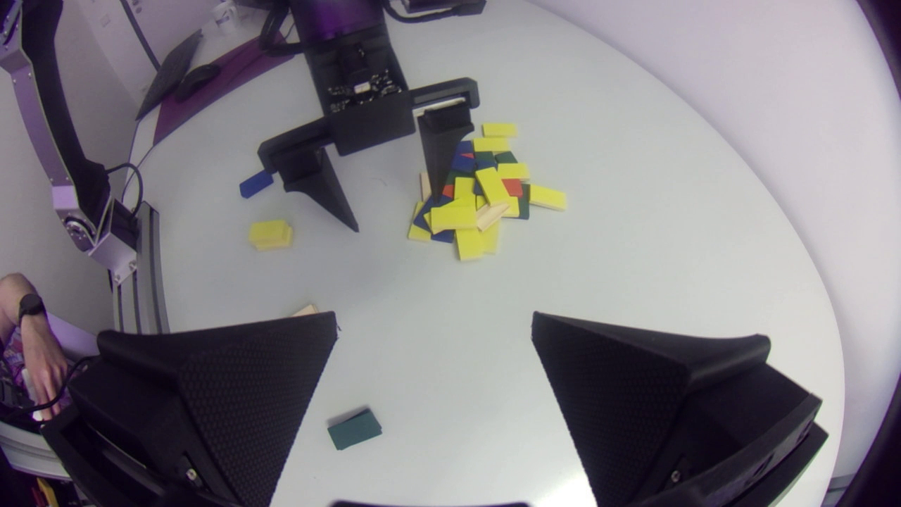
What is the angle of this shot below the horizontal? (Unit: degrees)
65
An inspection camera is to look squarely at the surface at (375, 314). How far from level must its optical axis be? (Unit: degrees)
90
